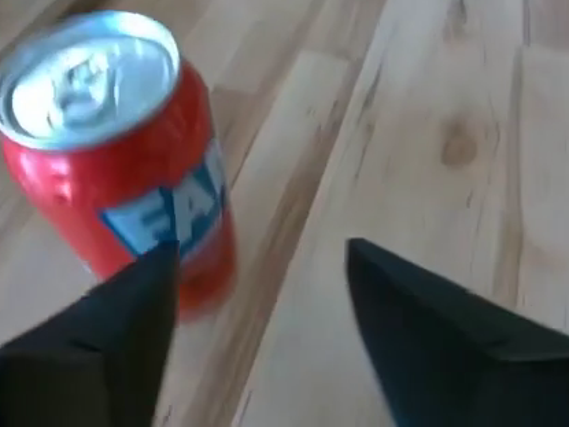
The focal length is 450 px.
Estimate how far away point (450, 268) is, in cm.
20.6
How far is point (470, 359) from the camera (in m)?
0.061
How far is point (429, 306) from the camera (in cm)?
7.0
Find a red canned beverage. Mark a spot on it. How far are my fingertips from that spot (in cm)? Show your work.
Where the fingertips would meet: pixel (267, 262), depth ≈ 11.0 cm
Red canned beverage: pixel (100, 92), depth ≈ 11.9 cm
Forward = object depth − fingertip depth = 11.9 − 11.0 = 0.9 cm
Right of the fingertips ≈ -4.4 cm
Down from the fingertips ≈ -4.4 cm
Distance = √(forward² + right² + down²) = √(0.9² + (-4.4)² + (-4.4)²) = 6.3 cm
